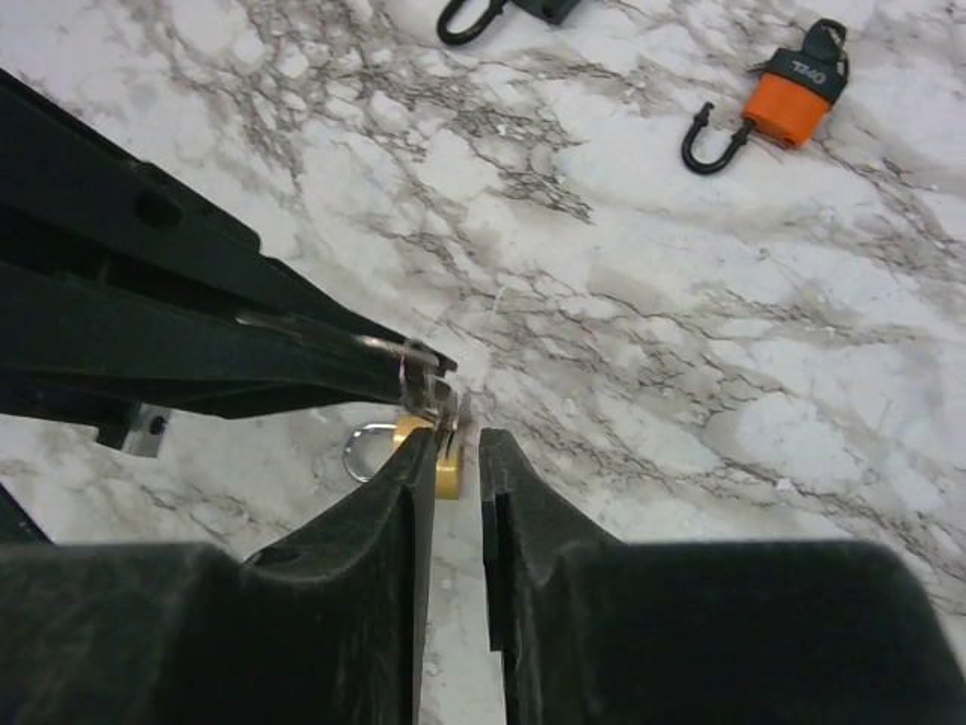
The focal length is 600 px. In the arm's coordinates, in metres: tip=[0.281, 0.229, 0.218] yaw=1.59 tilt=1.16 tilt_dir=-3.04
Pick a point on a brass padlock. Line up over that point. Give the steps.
Brass padlock: at (449, 481)
Where the gripper would land: (533, 491)
Error right in the picture: about -0.045 m
Error up in the picture: about 0.006 m
Picture right, in the arm's axes = (cos(yaw), sin(yaw)) = (cos(1.59), sin(1.59)) = (-0.019, 1.000)
Picture up, in the arm's axes = (-sin(yaw), cos(yaw)) = (-1.000, -0.019)
Move = error right * picture right + error up * picture up = -0.045 * (-0.019, 1.000) + 0.006 * (-1.000, -0.019) = (-0.005, -0.045) m
New position = tip + move = (0.281, 0.229) + (-0.005, -0.045) = (0.276, 0.184) m
Length of the move = sqrt((-0.005)^2 + (-0.045)^2) = 0.045 m
Lined up before the move (within 0.02 m)? 0.045 >= 0.02, so no
